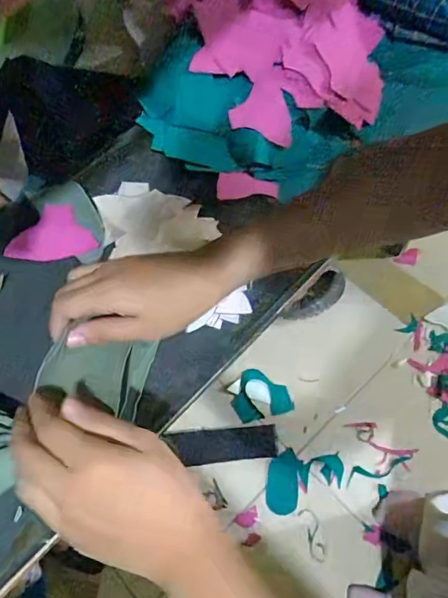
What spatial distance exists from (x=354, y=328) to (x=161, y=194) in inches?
28.87

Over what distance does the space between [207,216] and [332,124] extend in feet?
0.562

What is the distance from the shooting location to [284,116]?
1.544 feet

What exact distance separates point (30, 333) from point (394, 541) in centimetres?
79.9

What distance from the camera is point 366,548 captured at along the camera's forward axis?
83.7cm

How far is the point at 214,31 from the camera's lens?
492 mm

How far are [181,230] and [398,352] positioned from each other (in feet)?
2.596

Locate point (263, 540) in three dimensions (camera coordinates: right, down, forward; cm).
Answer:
(7.6, 46.4, 84.1)

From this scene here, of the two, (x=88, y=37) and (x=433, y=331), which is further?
(x=433, y=331)

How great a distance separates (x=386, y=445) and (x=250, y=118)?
738 millimetres

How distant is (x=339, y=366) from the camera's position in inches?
39.87

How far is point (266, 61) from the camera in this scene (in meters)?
0.495

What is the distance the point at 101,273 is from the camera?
30.8cm

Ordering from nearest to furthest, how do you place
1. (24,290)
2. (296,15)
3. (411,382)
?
1. (24,290)
2. (296,15)
3. (411,382)

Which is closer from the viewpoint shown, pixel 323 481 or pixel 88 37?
pixel 88 37

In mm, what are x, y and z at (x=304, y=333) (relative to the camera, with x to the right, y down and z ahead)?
(179, 80, 1029)

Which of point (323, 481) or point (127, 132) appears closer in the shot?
point (127, 132)

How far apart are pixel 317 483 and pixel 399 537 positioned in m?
0.170

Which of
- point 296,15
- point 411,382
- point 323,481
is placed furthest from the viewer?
point 411,382

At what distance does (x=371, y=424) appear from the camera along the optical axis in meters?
0.955

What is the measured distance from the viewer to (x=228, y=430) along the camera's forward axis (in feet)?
3.067

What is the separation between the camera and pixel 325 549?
836 millimetres

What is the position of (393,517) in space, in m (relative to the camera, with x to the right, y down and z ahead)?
(0.324, 0.420, 0.861)
